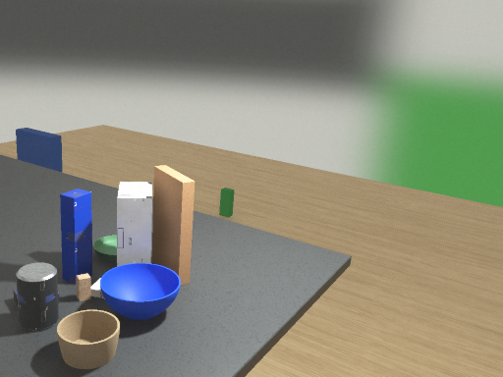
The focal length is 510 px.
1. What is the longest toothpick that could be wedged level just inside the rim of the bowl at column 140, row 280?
About 0.155 meters
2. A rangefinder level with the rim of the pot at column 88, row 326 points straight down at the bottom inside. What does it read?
About 0.051 meters
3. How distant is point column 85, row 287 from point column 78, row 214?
About 0.155 meters
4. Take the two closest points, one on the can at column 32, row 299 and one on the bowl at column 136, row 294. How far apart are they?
About 0.080 meters
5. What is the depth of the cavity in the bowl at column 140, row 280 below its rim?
About 0.066 meters
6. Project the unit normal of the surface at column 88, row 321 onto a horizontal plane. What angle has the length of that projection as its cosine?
About 7 degrees
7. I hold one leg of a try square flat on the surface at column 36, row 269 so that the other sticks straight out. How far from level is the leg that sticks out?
About 90 degrees
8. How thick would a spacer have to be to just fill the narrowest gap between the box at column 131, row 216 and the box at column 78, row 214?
About 0.058 meters
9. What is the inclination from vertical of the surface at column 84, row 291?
About 0 degrees
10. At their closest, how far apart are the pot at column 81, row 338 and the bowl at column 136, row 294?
About 0.030 meters
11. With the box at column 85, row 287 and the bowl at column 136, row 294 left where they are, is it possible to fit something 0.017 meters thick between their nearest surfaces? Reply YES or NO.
YES
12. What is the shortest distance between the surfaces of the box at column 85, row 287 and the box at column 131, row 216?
About 0.070 meters
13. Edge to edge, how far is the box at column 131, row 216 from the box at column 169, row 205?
About 0.009 meters
